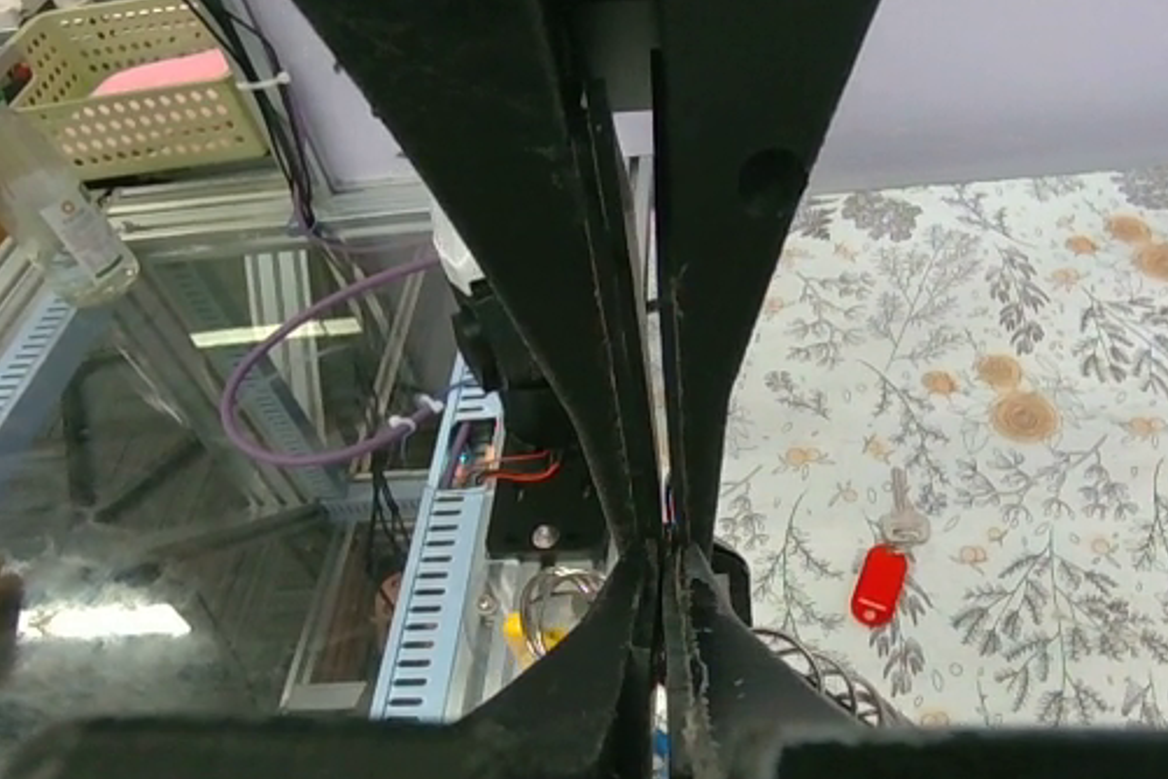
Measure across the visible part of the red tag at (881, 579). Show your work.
Actual size ≈ 4.4 cm
Edge pixels: (867, 625), (892, 549)
Size in the image = √((892 − 867)² + (625 − 549)²) = 80 px
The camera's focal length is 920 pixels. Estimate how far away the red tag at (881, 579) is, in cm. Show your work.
Depth = focal length × actual size / size in the image = 920 × 4.4 / 80 = 50.6 cm
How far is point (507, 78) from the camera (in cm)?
8.4
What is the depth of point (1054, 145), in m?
0.75
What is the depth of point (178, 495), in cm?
59.1
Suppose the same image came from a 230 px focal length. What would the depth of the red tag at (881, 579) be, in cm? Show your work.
Depth = focal length × actual size / size in the image = 230 × 4.4 / 80 = 12.7 cm
